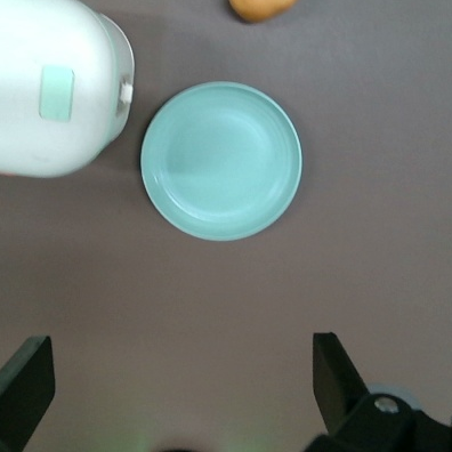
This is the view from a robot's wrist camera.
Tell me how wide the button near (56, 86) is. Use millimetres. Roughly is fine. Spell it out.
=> Twenty-six millimetres
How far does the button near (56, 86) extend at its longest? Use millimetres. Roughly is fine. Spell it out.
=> Forty-six millimetres
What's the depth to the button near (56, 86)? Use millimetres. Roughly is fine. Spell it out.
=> Three hundred sixty-one millimetres
